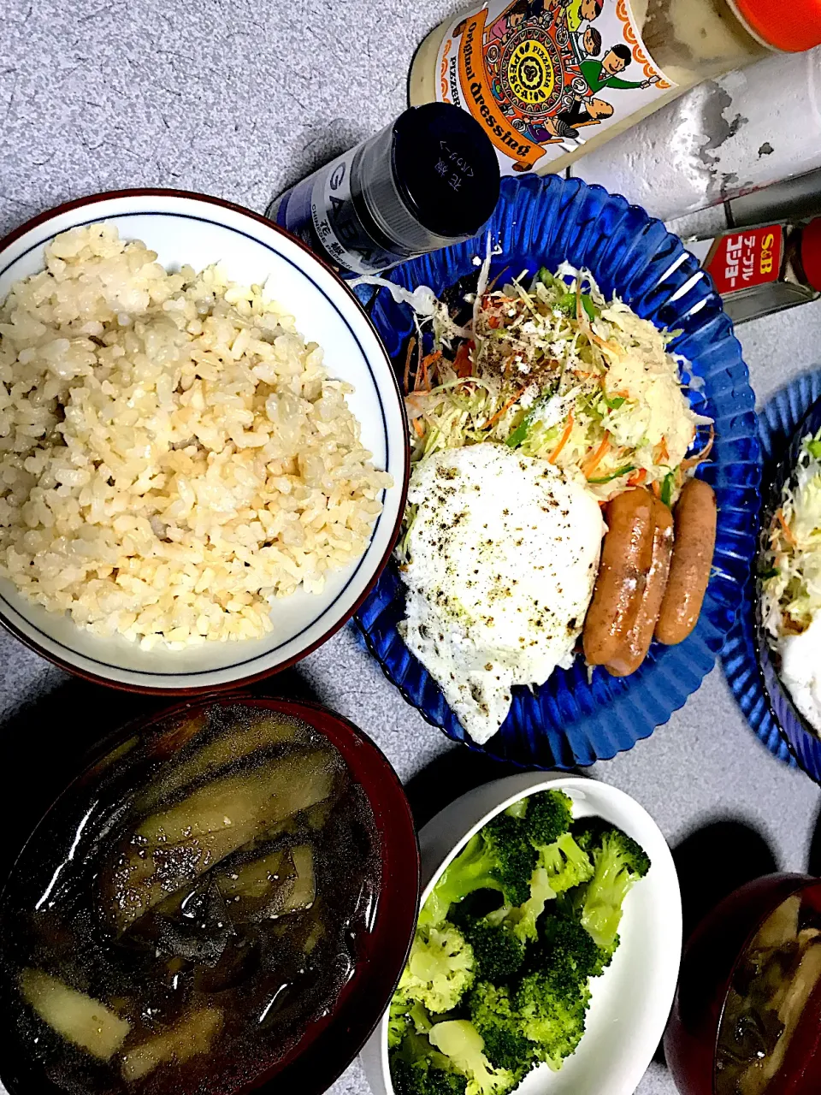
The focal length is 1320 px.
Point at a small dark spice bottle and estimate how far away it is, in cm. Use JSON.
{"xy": [397, 192], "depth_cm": 41.0}
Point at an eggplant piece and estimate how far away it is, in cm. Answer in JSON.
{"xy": [211, 828], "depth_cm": 40.5}
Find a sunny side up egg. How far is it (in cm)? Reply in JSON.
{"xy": [496, 576], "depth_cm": 47.4}
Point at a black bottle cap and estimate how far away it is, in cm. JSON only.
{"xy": [445, 168], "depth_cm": 40.9}
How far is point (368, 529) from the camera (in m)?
0.41
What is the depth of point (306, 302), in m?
0.42
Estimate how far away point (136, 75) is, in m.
0.44
